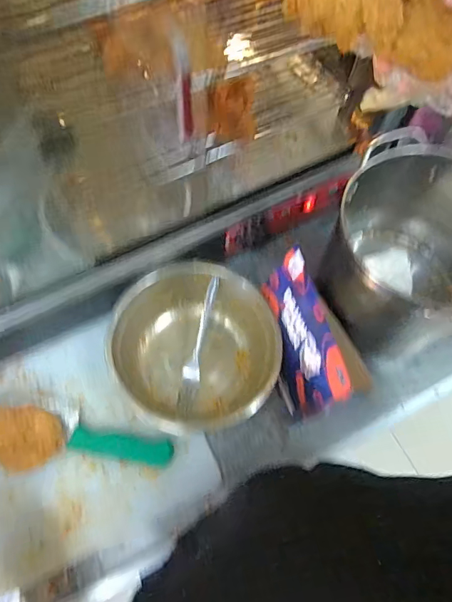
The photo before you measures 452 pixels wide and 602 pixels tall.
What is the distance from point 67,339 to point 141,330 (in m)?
0.12

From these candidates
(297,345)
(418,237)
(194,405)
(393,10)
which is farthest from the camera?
(418,237)

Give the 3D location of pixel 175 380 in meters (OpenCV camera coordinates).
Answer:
(-0.070, 0.107, 0.592)

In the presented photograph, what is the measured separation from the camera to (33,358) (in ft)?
1.97

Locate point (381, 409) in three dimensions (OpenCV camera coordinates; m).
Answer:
(0.206, 0.143, 0.582)

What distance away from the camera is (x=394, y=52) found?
27.2 centimetres

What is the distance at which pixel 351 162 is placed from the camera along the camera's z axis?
0.60m

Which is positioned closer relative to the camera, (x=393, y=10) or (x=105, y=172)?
(x=393, y=10)

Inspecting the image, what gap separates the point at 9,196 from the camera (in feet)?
1.85

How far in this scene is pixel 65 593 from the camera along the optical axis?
49.7 cm

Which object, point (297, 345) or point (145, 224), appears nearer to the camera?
point (297, 345)

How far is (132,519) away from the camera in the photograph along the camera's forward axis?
20.85 inches

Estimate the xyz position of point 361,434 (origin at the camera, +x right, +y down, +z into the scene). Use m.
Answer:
(0.175, 0.173, 0.571)

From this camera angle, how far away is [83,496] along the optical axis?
1.736ft

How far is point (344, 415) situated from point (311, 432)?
0.161ft

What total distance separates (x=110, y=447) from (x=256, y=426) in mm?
186

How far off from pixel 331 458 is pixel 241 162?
0.41 meters

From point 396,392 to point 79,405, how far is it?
1.382ft

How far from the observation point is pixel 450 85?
0.988 feet

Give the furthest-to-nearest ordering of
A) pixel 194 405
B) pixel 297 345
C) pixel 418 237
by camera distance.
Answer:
1. pixel 418 237
2. pixel 194 405
3. pixel 297 345

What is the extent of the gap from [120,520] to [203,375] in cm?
20.5

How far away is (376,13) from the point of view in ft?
0.83

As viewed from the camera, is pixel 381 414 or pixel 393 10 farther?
pixel 381 414
